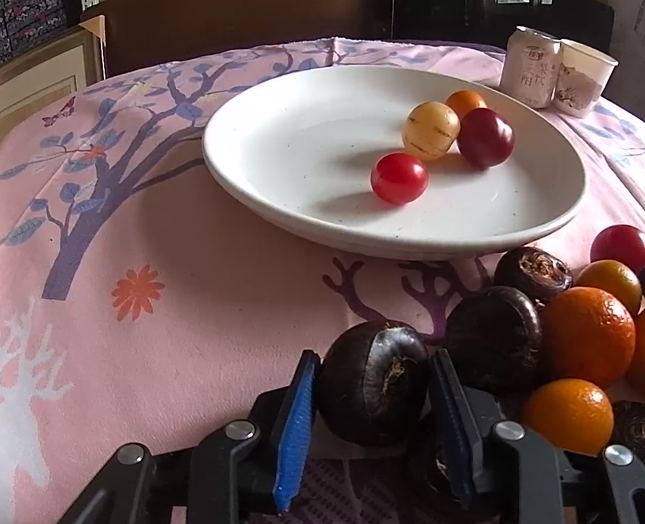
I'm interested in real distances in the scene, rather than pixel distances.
distance the point at (395, 446) to the point at (416, 270): 88mm.
the point at (395, 446)-to-point at (416, 270) depth gap: 58mm.
3D distance between the point at (298, 401) and the point at (611, 50): 1766mm.
